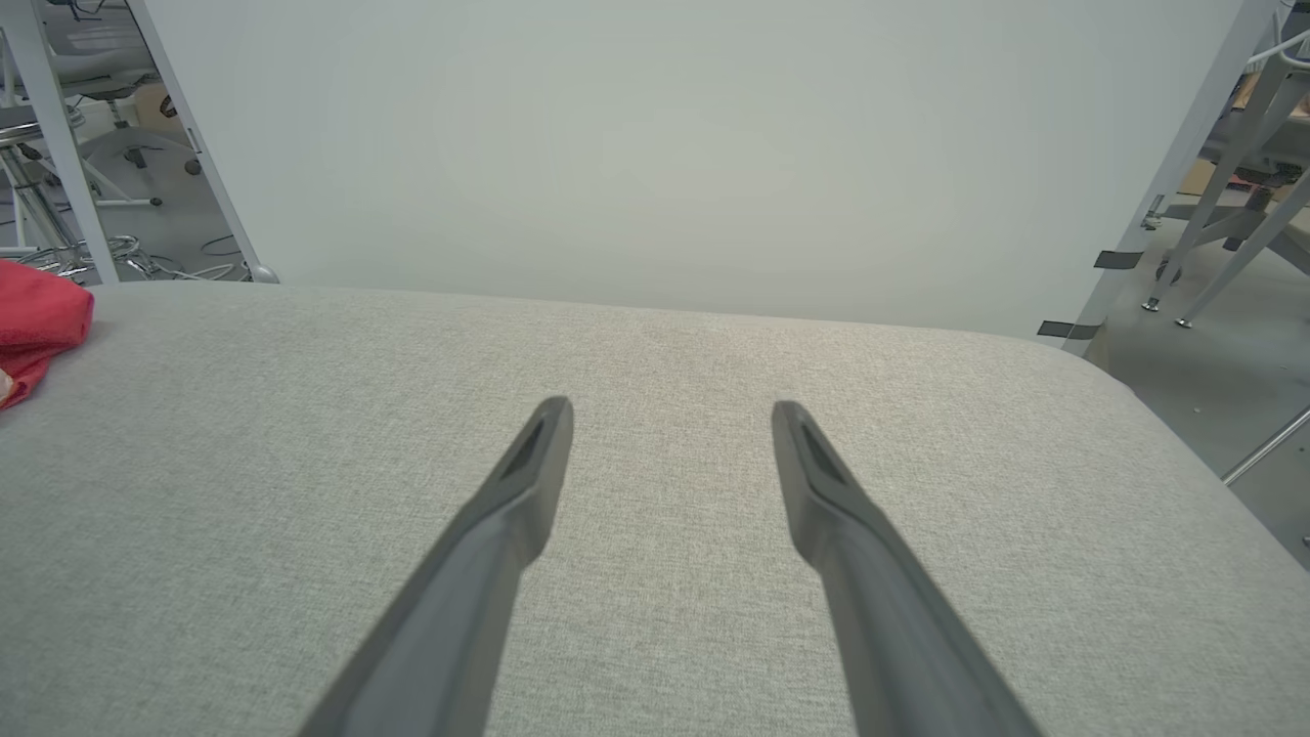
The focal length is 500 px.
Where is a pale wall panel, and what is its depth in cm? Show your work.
Location: (655, 155)
Endpoints: (219, 172), (1184, 172)
Apparent size = 1184 - 219 = 965 px
Actual size ~ 120.5 cm
Distance = focal length * actual size / apparent size = 500 * 120.5 / 965 = 62.4 cm
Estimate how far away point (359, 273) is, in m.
0.768
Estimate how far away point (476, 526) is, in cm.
7.5
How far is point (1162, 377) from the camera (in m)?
1.200
